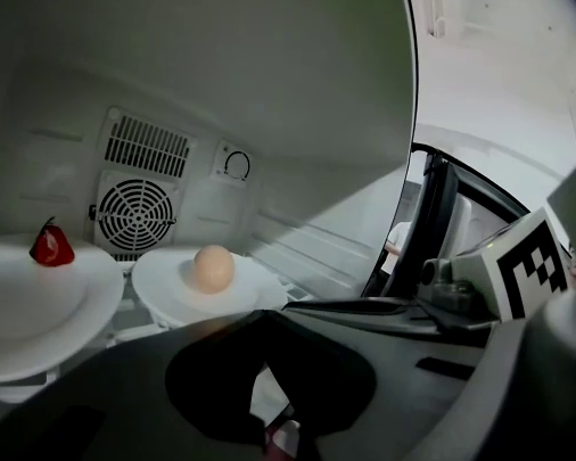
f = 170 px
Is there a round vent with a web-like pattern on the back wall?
Yes, there is a round vent with a web-like pattern on the back wall.
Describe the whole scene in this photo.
The inside of a white refrigerator-like compartment is seen from close up, with vents on its back wall. A small red item sits on a white plate at the left, and an egg-like object rests on another white plate beside it. Dark gripper parts fill the bottom of the view, and a white block with black markings is at the right.
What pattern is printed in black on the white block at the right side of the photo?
A checkered, square-block pattern
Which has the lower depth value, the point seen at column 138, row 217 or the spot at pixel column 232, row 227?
point seen at column 138, row 217
